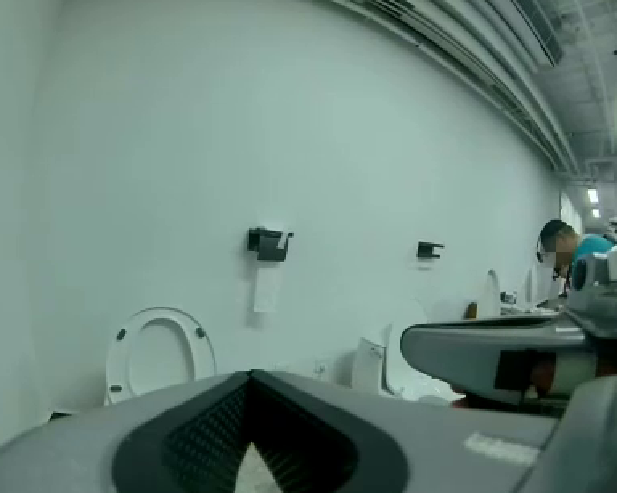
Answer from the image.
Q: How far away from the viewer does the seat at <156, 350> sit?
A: 26 inches.
